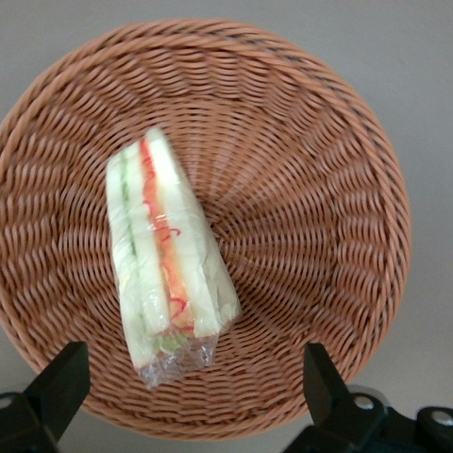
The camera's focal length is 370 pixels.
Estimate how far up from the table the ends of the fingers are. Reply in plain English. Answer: The drop is 14.5 centimetres.
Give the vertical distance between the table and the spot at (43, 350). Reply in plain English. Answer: It's 4.8 centimetres up.
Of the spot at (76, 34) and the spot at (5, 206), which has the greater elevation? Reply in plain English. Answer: The spot at (5, 206) is higher.
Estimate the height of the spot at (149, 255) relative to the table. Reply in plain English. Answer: It's 10.0 centimetres up.
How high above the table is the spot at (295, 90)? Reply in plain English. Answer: It's 4.8 centimetres up.
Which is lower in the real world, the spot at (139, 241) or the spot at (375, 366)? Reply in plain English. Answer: The spot at (375, 366) is lower.
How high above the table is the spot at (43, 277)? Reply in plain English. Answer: It's 2.7 centimetres up.
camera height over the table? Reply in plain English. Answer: The camera is at 29.3 centimetres.
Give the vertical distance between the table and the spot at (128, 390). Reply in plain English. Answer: It's 3.8 centimetres up.
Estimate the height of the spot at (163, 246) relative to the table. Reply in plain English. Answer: It's 9.8 centimetres up.
